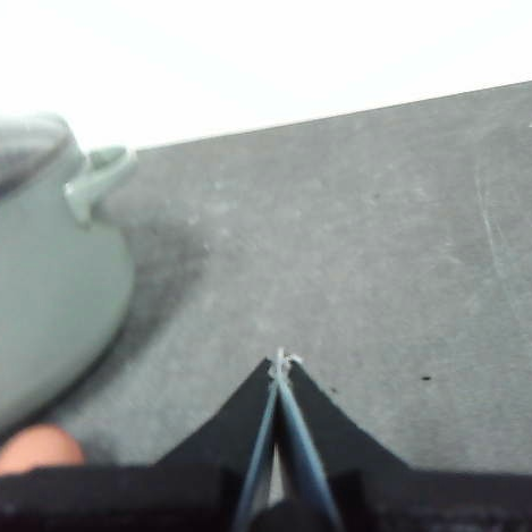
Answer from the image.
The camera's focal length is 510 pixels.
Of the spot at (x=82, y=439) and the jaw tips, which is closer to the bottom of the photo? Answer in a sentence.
The spot at (x=82, y=439) is closer to the bottom edge than the jaw tips.
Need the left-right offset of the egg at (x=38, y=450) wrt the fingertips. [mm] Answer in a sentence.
Relative to the jaws, the side-to-side position of the egg at (x=38, y=450) is 117 mm left.
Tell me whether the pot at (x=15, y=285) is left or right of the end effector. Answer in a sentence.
Relative to the end effector, the pot at (x=15, y=285) falls on the left.
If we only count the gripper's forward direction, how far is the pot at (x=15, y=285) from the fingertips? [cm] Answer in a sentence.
Depth-wise, along the approach, the pot at (x=15, y=285) lies in front of the fingers by 13.7 cm.
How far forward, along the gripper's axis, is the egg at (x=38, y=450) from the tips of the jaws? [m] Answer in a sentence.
The along-axis distance from the fingertips to the egg at (x=38, y=450) works out to 0.084 m.
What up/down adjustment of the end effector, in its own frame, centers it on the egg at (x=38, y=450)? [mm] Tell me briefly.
It's 97 mm down.
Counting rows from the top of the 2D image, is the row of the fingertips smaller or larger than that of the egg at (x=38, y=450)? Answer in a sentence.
The row number is smaller for the fingertips.
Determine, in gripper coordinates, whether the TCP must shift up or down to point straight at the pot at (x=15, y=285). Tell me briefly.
Move the gripper down.
